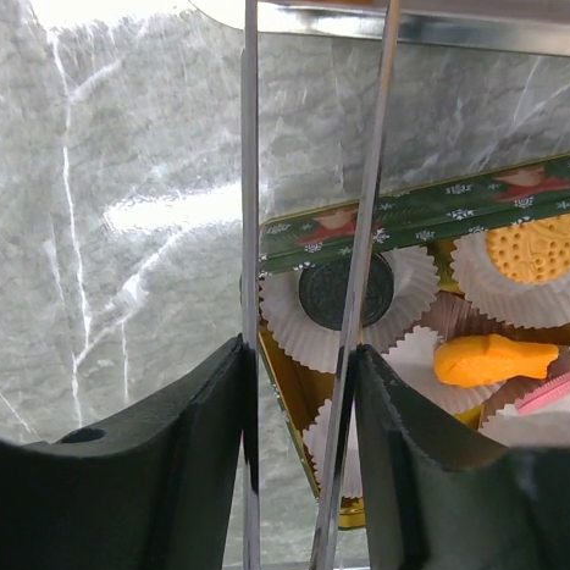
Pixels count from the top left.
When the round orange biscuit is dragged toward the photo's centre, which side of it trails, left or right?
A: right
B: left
A
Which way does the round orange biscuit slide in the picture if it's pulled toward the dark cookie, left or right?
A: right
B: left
B
